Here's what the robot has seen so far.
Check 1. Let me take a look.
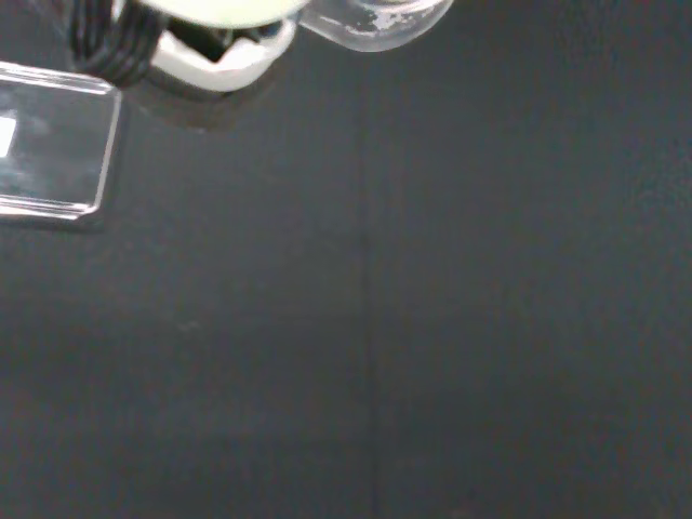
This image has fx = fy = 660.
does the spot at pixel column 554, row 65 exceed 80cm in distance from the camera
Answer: no
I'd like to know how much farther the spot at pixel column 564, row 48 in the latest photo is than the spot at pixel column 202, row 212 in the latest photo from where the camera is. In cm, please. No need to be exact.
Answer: roughly 16cm
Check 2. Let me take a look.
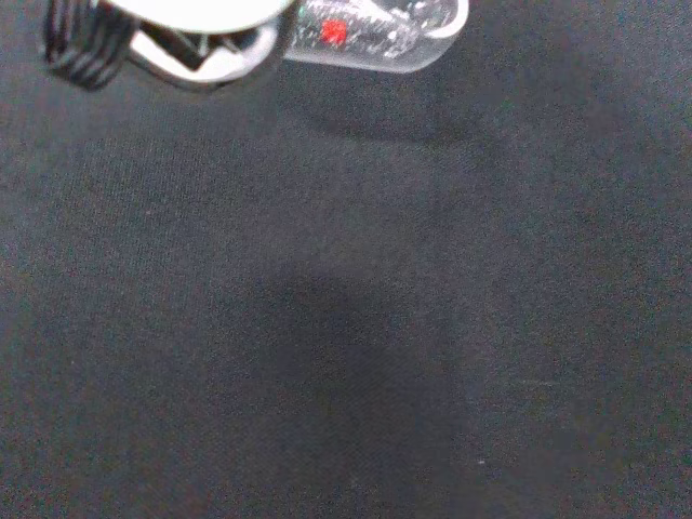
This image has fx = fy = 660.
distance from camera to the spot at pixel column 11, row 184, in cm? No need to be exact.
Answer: roughly 16cm
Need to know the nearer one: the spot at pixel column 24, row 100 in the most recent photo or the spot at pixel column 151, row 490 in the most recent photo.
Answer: the spot at pixel column 151, row 490 in the most recent photo
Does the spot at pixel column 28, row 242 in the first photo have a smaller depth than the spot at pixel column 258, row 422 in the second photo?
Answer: no
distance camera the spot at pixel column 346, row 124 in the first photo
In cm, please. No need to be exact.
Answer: roughly 45cm
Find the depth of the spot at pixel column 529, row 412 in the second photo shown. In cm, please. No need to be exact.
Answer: roughly 15cm
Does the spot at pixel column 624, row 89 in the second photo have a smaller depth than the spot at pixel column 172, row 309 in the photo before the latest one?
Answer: yes
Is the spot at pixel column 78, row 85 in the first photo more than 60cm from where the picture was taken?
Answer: no
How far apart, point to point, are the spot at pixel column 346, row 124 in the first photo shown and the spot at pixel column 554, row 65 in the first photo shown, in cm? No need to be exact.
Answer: roughly 20cm
